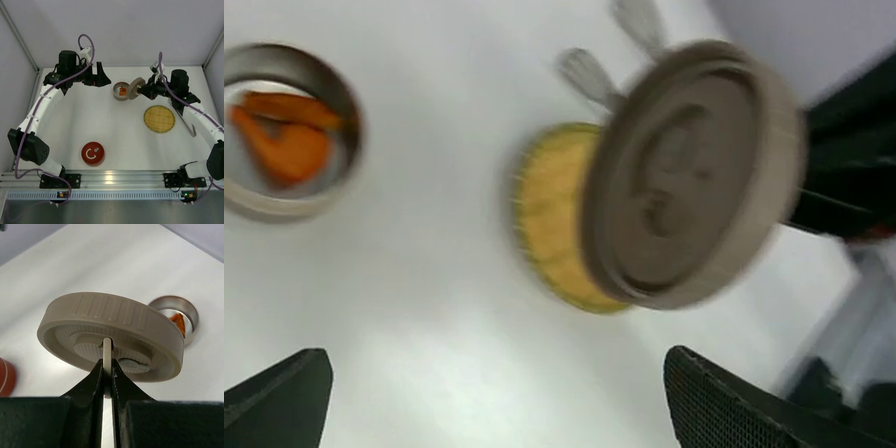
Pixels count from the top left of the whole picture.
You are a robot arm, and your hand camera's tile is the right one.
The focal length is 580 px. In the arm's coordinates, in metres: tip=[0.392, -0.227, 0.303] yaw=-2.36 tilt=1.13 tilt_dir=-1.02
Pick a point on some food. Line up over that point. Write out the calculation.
Food: pixel (285, 138)
Spot straight below the gripper: (321, 392)
Error right in the picture ≈ -0.038 m
Error up in the picture ≈ 0.170 m
Picture right, in the arm's axes = (cos(yaw), sin(yaw)) = (cos(-2.36), sin(-2.36)) = (-0.710, -0.704)
Picture up, in the arm's axes = (-sin(yaw), cos(yaw)) = (0.704, -0.710)
Move = error right × picture right + error up × picture up = -0.038 × (-0.710, -0.704) + 0.170 × (0.704, -0.710) = (0.147, -0.094) m
Goal = tip + move = (0.392, -0.227) + (0.147, -0.094) = (0.539, -0.321) m
Length of the move = √(0.147² + (-0.094)²) = 0.174 m
Lined up to begin with (within 0.02 m)? 0.174 ≥ 0.02, so no
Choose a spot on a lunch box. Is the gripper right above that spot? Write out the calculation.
Lunch box: pixel (260, 205)
Spot straight below the gripper: (321, 392)
Error right in the picture ≈ -0.051 m
Error up in the picture ≈ 0.116 m
Picture right, in the arm's axes = (cos(yaw), sin(yaw)) = (cos(-2.36), sin(-2.36)) = (-0.710, -0.704)
Picture up, in the arm's axes = (-sin(yaw), cos(yaw)) = (0.704, -0.710)
Move = error right × picture right + error up × picture up = -0.051 × (-0.710, -0.704) + 0.116 × (0.704, -0.710) = (0.118, -0.046) m
Goal = tip + move = (0.392, -0.227) + (0.118, -0.046) = (0.510, -0.273) m
Length of the move = √(0.118² + (-0.046)²) = 0.127 m
Lined up (within 0.02 m)? 0.127 ≥ 0.02, so no
